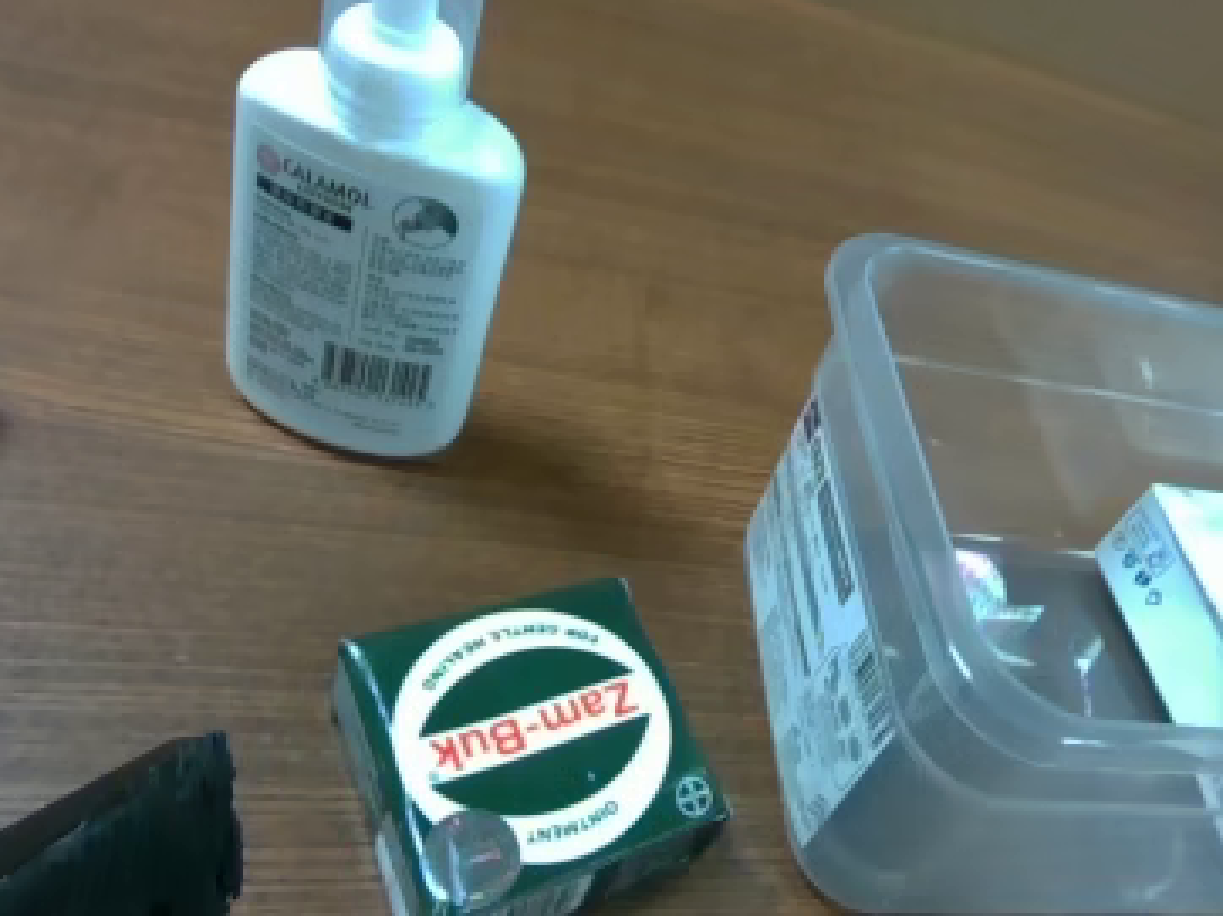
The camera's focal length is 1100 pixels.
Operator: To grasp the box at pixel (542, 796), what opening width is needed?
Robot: 6.4 centimeters
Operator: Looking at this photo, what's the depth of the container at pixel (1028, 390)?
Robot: 29.8 centimeters
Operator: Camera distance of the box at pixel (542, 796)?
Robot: 21.0 centimeters
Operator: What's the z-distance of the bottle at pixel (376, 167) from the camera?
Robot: 22.5 centimeters
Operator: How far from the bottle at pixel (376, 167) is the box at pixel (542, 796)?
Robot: 13.0 centimeters
